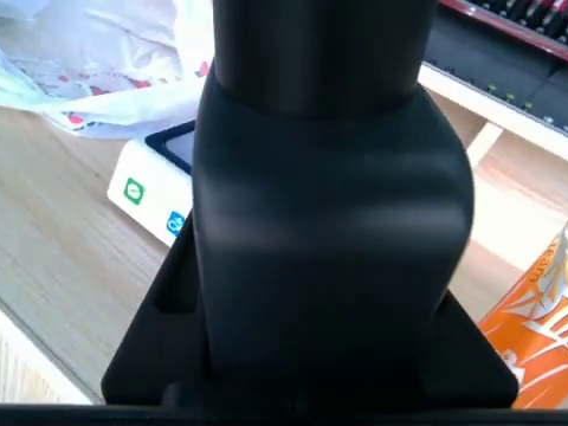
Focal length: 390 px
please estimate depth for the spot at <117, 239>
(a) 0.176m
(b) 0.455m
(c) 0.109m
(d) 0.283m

d

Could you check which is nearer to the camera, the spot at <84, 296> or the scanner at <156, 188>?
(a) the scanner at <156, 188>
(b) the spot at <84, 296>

b

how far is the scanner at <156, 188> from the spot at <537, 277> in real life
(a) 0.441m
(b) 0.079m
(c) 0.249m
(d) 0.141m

c

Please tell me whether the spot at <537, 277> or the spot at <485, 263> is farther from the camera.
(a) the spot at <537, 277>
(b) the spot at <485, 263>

b

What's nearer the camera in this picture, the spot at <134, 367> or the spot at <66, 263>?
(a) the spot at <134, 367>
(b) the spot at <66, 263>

a

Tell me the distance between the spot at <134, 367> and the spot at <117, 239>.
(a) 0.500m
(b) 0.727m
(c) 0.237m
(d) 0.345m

c

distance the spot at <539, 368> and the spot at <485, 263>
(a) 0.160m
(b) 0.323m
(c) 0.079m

b

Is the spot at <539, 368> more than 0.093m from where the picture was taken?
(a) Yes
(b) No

a

